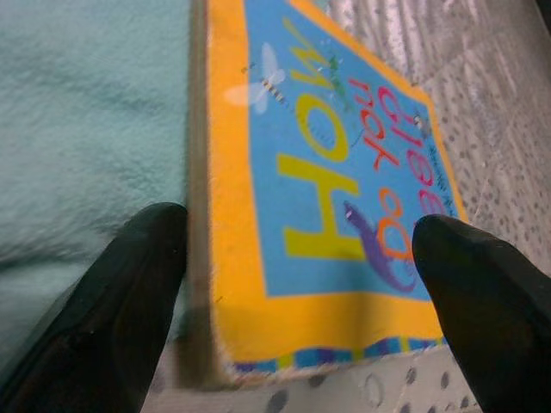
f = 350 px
Which is nearer in depth, point x=341, y=121 or point x=195, y=237?
1) point x=195, y=237 2) point x=341, y=121
=> 1)
how much further back is point x=225, y=157 compared to point x=479, y=259
1) 4.4 centimetres 2) 2.5 centimetres
=> 2)
Camera distance of point x=277, y=85?
1) 19.9 centimetres 2) 12.0 centimetres
=> 2)
Estimate the real-world distance between point x=277, y=85 and point x=341, y=121.
1) 1.1 centimetres 2) 3.3 centimetres 3) 1.9 centimetres
=> 2)
In this picture, how far from the camera is point x=213, y=128?
1) 9.7 centimetres 2) 4.6 centimetres
=> 1)
How long would a straight line from point x=195, y=237 to point x=225, y=157 be?
1) 2.3 centimetres 2) 5.0 centimetres 3) 1.1 centimetres 4) 10.7 centimetres
=> 1)
i need the depth for point x=79, y=179
1) 3.8 centimetres 2) 8.2 centimetres 3) 37.4 centimetres 4) 17.5 centimetres
=> 2)
What's the as-the-crow-flies distance from point x=213, y=128 to point x=79, y=179?
1) 3.6 centimetres 2) 2.2 centimetres 3) 1.3 centimetres
=> 1)
